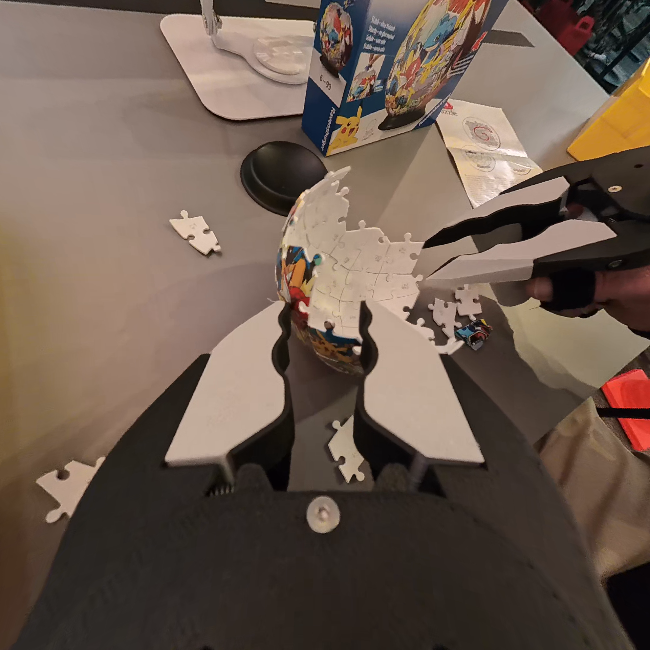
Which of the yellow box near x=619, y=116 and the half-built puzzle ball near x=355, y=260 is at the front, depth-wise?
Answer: The half-built puzzle ball.
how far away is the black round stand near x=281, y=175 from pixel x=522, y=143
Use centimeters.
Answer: 40.5 cm.
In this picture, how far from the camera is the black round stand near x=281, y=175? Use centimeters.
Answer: 25.5 cm.
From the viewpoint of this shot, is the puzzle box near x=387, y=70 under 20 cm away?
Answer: No.
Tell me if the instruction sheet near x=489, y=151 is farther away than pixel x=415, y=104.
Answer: Yes.
